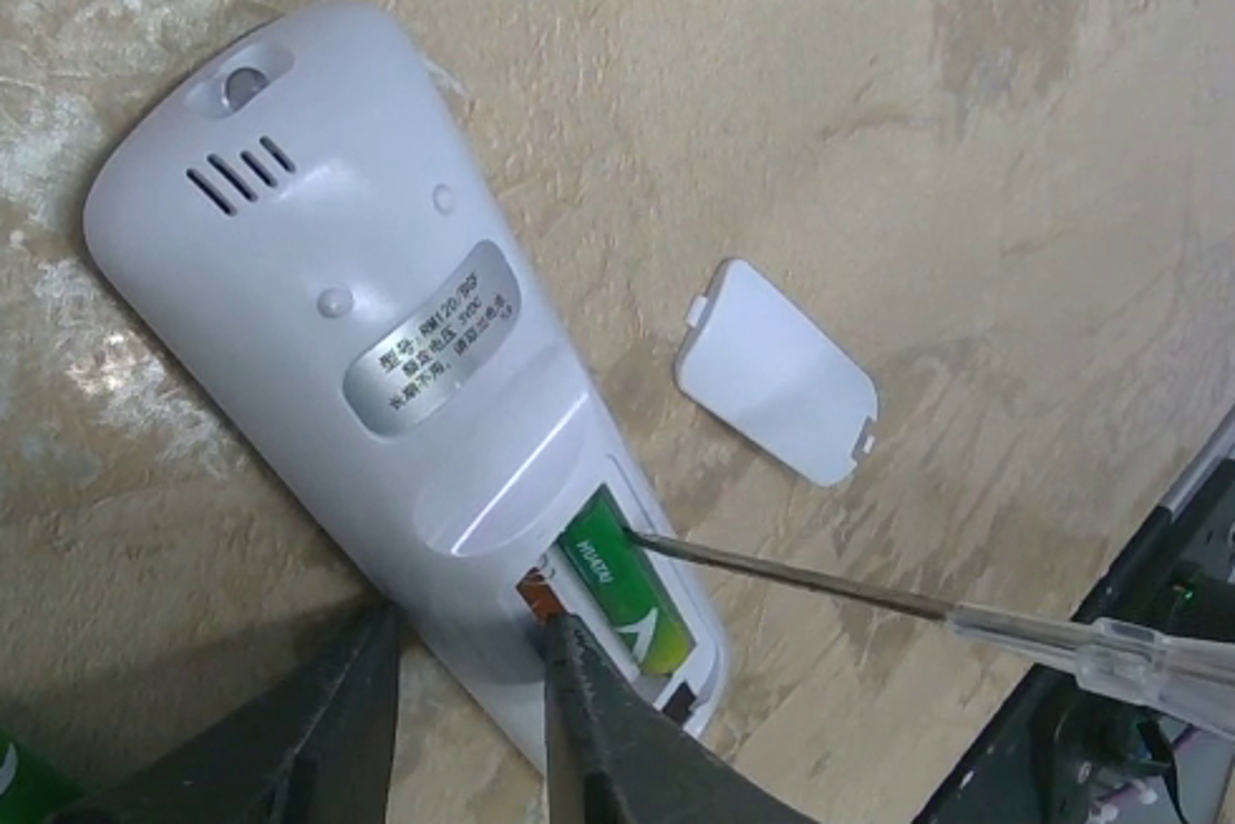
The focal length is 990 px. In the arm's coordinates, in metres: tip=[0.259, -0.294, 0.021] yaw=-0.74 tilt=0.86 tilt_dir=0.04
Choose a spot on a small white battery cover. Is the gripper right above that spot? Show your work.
Small white battery cover: at (754, 361)
Spot straight below the gripper: (468, 631)
Error right in the image ≈ 0.075 m
Error up in the image ≈ 0.032 m
Image right, in the arm's axes = (cos(yaw), sin(yaw)) = (cos(-0.74), sin(-0.74)) = (0.738, -0.674)
Image up, in the arm's axes = (-sin(yaw), cos(yaw)) = (0.674, 0.738)
Move = error right × image right + error up × image up = 0.075 × (0.738, -0.674) + 0.032 × (0.674, 0.738) = (0.077, -0.027) m
New position = tip + move = (0.259, -0.294) + (0.077, -0.027) = (0.336, -0.321) m
Length of the move = √(0.077² + (-0.027)²) = 0.082 m
Lined up (within 0.02 m)? 0.082 ≥ 0.02, so no
